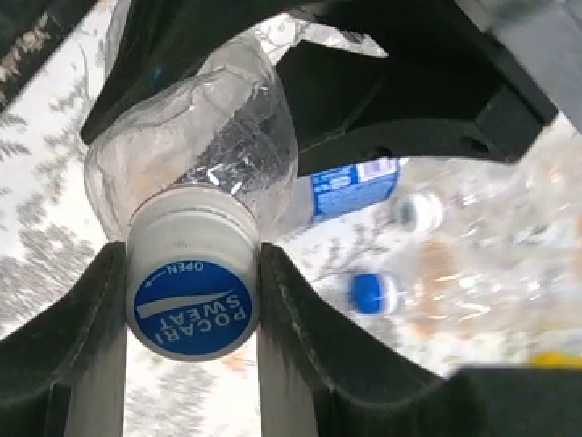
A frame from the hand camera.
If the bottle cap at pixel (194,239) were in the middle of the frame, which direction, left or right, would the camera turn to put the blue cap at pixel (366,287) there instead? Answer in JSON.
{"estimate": "right"}
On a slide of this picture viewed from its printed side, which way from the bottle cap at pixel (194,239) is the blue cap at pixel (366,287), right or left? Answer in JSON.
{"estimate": "right"}
